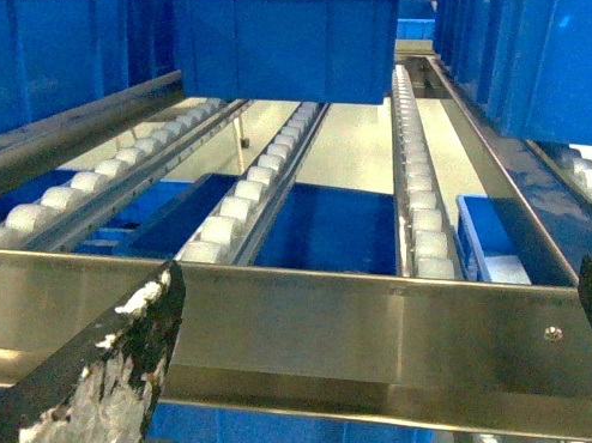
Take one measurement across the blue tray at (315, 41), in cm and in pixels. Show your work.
Physical size ~ 33.0 cm
Opposite edges: (176, 36), (394, 45)
Apparent size = sqrt((394 - 176)**2 + (45 - 36)**2) = 218 px
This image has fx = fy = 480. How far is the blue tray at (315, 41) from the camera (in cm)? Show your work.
Distance from the camera = focal length * physical size / apparent size = 480 * 33.0 / 218 = 72.7 cm
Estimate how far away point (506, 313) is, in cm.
24.2
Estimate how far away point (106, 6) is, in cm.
61.9
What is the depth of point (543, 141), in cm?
51.2
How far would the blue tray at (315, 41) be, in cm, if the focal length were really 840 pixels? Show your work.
Distance from the camera = focal length * physical size / apparent size = 840 * 33.0 / 218 = 127.2 cm
